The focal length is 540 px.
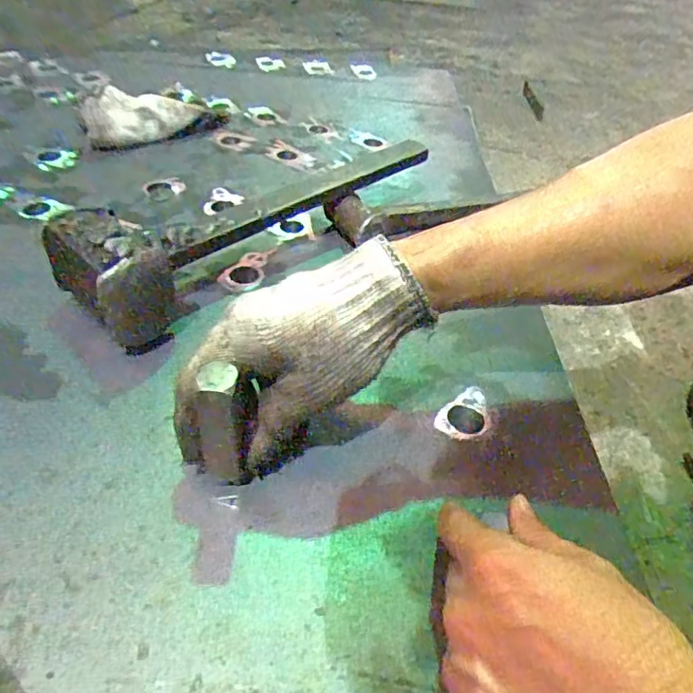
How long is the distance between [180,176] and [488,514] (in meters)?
0.46

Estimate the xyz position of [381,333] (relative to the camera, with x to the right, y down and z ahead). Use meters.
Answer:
(0.018, -0.007, 0.281)

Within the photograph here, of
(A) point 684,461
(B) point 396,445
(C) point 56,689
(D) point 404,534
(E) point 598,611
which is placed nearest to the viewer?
(E) point 598,611

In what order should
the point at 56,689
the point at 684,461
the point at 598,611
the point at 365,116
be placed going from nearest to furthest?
the point at 598,611
the point at 56,689
the point at 684,461
the point at 365,116

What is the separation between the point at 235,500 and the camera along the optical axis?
0.993ft

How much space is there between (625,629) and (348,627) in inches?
4.93

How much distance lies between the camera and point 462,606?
0.686ft

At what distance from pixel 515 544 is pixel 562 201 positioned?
18.6cm

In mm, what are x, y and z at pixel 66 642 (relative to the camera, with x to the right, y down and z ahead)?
(-126, 133, 244)

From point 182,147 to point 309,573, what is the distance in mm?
508

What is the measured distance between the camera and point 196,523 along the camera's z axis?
0.954 feet

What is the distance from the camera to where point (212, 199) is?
0.54m

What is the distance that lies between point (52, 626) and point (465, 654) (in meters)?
0.18

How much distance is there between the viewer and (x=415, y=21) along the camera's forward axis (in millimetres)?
1760

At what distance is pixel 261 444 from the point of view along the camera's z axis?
29.5 centimetres

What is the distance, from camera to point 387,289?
0.28m

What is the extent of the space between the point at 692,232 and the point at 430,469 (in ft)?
0.64

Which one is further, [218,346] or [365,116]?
[365,116]

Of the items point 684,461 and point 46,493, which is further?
point 684,461

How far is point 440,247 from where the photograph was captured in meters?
0.28

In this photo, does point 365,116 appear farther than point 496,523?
Yes

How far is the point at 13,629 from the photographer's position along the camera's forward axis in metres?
0.24

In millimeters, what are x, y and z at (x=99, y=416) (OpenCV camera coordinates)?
(-153, 43, 336)
